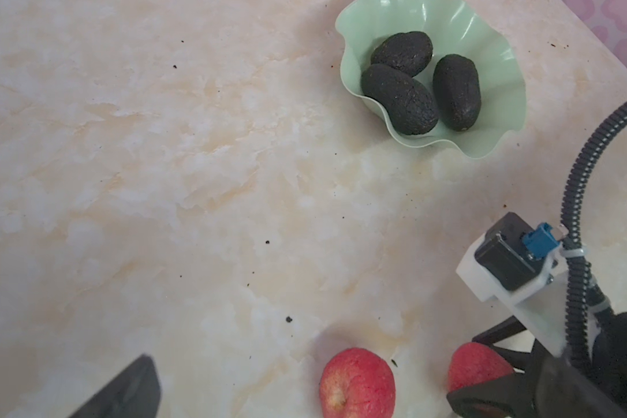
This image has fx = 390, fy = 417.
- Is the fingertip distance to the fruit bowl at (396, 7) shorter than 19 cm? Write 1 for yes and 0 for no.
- 0
